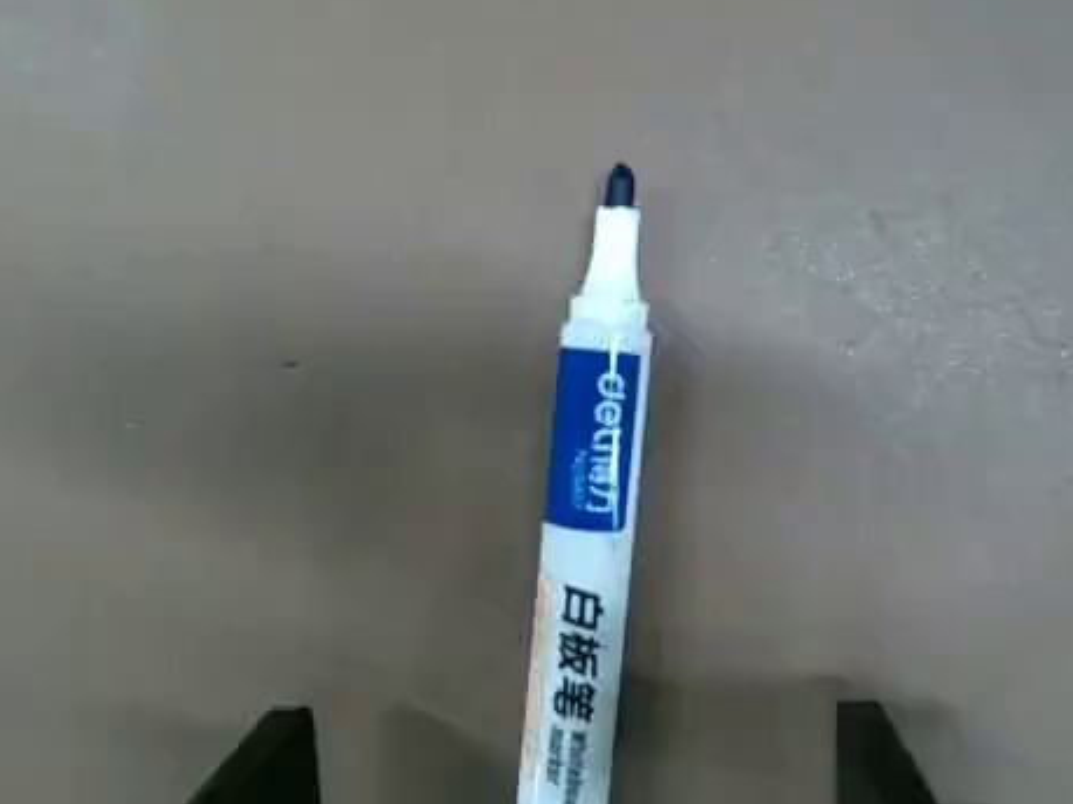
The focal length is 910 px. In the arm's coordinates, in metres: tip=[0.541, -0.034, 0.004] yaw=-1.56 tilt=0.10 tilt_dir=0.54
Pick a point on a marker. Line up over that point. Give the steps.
Marker: at (585, 559)
Spot straight below the gripper: (584, 713)
Offset right in the image ≈ 0.002 m
Offset up in the image ≈ 0.029 m
Image right, in the arm's axes = (cos(yaw), sin(yaw)) = (cos(-1.56), sin(-1.56)) = (0.011, -1.000)
Image up, in the arm's axes = (-sin(yaw), cos(yaw)) = (1.000, 0.011)
Move = offset right × image right + offset up × image up = 0.002 × (0.011, -1.000) + 0.029 × (1.000, 0.011) = (0.029, -0.002) m
Target = tip + move = (0.541, -0.034) + (0.029, -0.002) = (0.570, -0.036) m
Length of the move = √(0.029² + (-0.002)²) = 0.029 m
Lined up already (within 0.02 m)? 0.029 ≥ 0.02, so no
